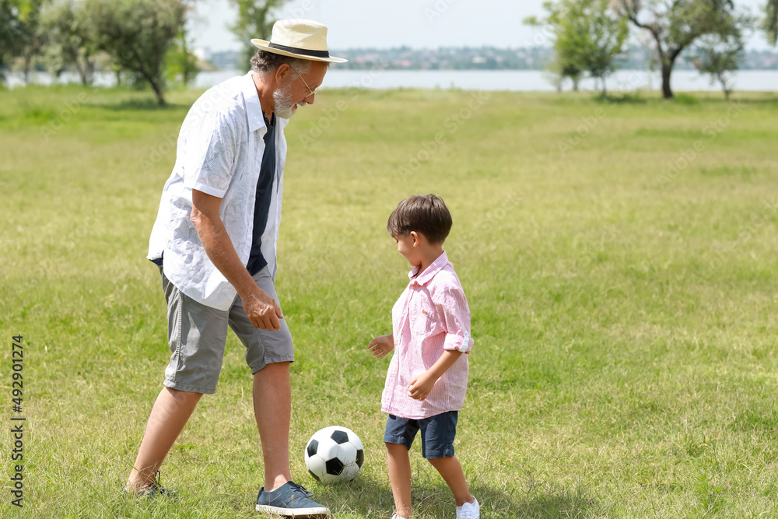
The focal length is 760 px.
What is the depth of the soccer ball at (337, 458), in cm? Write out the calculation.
Edges: (304, 454), (364, 454)
Physical span ≈ 29.7 cm
Span in the image = 364 − 304 = 60 px
Distance from the camera = focal length × physical span ÷ span in the image = 760 × 29.7 ÷ 60 = 376.2 cm
